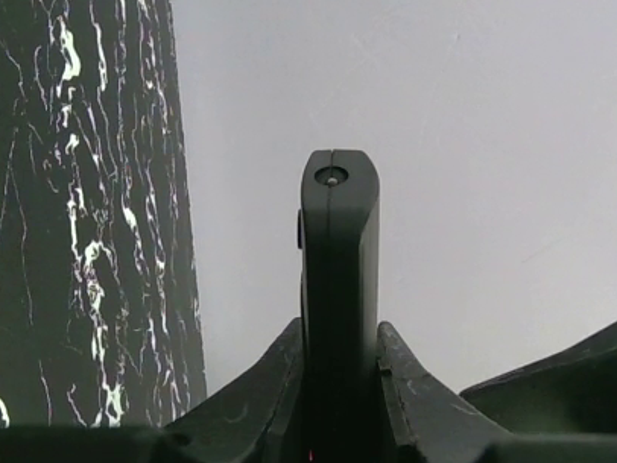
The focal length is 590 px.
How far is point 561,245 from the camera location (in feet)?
2.363

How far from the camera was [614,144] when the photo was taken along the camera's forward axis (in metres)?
0.709

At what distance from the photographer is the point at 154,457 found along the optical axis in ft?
0.129

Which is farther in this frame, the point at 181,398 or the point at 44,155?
the point at 181,398

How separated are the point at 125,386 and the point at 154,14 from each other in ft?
1.224

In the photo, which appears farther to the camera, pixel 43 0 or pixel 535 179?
pixel 535 179

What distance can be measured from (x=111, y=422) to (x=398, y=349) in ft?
1.246

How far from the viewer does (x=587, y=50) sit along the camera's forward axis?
70.9cm

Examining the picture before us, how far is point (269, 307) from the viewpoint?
755mm

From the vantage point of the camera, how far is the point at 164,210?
0.601 metres

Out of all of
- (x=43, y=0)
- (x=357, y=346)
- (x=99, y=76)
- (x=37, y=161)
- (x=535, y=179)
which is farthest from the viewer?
(x=535, y=179)

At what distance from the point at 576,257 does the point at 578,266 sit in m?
0.012

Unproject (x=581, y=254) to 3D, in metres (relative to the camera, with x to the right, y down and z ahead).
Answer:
(0.341, 0.028, 0.718)

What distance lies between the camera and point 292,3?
2.435 ft

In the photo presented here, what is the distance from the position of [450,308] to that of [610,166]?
26.5 centimetres

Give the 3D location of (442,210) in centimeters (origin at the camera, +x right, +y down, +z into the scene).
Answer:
(16.8, -2.6, 73.3)

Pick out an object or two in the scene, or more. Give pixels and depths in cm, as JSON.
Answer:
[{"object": "slim black plastic remote control", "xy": [341, 234], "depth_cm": 9.0}]

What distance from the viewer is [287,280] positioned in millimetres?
752
